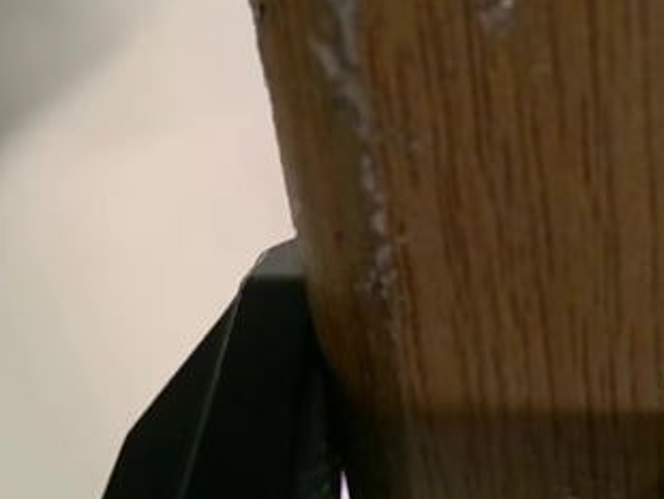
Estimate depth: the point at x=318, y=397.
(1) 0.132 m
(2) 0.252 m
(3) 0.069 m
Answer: 3
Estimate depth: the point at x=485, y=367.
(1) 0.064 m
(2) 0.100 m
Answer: 1
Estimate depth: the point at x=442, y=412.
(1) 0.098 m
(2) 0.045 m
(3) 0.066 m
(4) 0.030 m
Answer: 3
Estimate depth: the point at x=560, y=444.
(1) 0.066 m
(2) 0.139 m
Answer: 1
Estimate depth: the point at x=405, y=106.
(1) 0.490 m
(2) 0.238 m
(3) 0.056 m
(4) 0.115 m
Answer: 3
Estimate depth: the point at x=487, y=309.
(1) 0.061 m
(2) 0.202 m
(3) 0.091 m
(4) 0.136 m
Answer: 1
